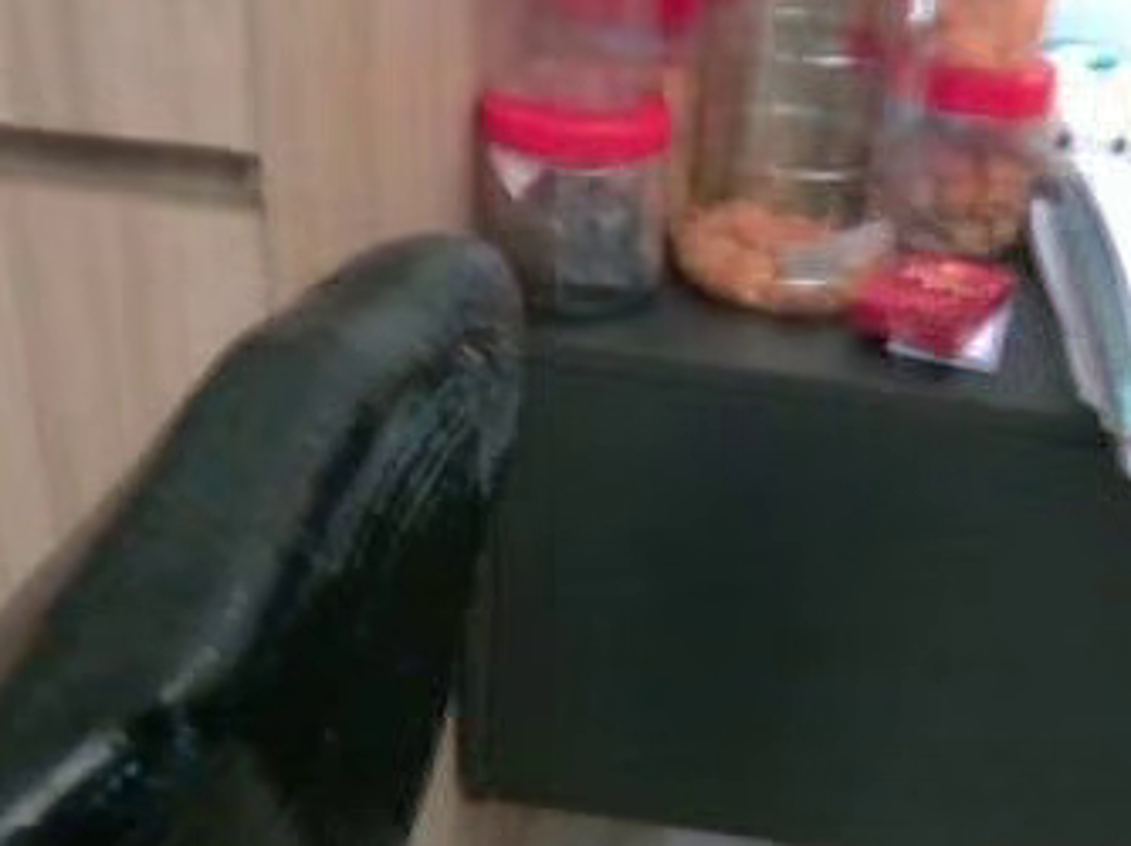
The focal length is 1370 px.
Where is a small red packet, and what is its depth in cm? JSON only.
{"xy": [926, 302], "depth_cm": 73.5}
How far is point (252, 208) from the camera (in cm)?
50.0
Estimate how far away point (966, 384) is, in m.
0.710
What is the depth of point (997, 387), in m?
0.713
